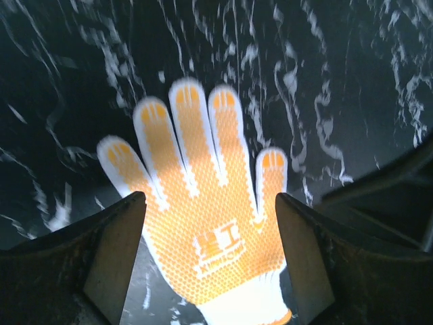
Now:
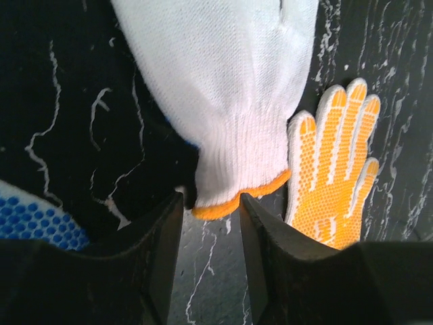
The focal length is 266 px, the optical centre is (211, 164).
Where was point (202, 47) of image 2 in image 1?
out of view
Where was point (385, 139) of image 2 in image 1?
[289, 122]
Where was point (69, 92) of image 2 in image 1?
out of view
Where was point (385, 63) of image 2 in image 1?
[231, 50]
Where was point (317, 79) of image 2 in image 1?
[120, 104]
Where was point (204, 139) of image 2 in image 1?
out of view
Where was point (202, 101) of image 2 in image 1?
out of view
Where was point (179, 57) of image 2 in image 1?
out of view
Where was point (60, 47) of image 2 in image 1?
out of view
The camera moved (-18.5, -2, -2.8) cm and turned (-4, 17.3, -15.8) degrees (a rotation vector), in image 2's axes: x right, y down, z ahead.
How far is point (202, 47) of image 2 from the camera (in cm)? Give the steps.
In image 1: out of view, so can't triangulate
Depth by eye ≈ 12.3 cm
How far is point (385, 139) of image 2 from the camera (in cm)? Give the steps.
In image 1: (289, 122)
Lens distortion: small
Without the rotation = (289, 122) rotated by (4, -17.3, 15.8) degrees = (218, 117)
Parallax in x = 218 - 385 = -167 px
Pixels from centre = 218 - 211 = 7 px
Depth = (focal length · move right - pixels from centre · move ahead) / parallax = (266 · (-18.5) - 7 · (-2.8)) / (-167) = (-4921 - (-19.6)) / (-167) = -4901.4 / (-167) = 29.3 cm
